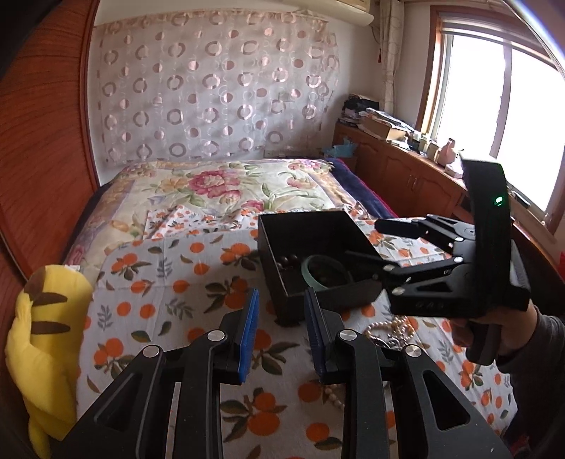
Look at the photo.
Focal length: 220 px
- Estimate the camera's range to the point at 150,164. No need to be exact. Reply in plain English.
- The camera is 1088 mm from the point at 150,164.
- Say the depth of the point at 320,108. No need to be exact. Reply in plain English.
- I'd say 1856 mm.
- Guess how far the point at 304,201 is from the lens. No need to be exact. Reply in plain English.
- It's roughly 979 mm from the lens.
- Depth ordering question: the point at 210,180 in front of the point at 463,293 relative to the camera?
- No
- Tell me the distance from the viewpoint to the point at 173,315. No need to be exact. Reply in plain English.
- Estimated at 211 mm.
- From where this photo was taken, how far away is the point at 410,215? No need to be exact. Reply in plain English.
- That's 1410 mm.
